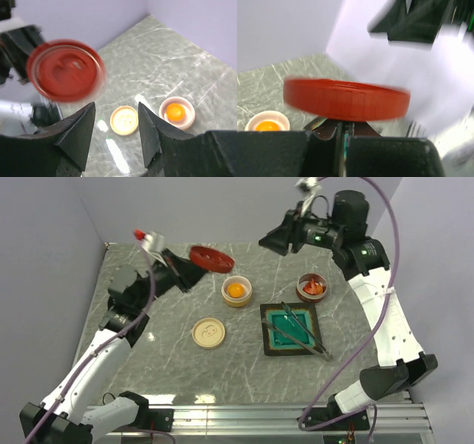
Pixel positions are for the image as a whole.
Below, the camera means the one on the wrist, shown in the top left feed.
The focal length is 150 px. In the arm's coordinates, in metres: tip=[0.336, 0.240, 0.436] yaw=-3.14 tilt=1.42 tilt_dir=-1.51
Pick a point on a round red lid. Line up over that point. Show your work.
Round red lid: at (65, 70)
Spot straight below the gripper: (162, 153)
Error right in the image: about -0.103 m
Error up in the image: about 0.088 m
Image right, in the arm's axes = (cos(yaw), sin(yaw)) = (cos(-3.14), sin(-3.14)) = (-1.000, -0.002)
Image up, in the arm's axes = (-sin(yaw), cos(yaw)) = (0.002, -1.000)
Move = error right * image right + error up * image up = -0.103 * (-1.000, -0.002) + 0.088 * (0.002, -1.000) = (0.103, -0.088) m
New position = tip + move = (0.336, 0.240) + (0.103, -0.088) = (0.439, 0.152) m
Distance to move = sqrt(0.103^2 + (-0.088)^2) = 0.135 m
Lined up before the move (within 0.02 m)? 0.135 >= 0.02, so no
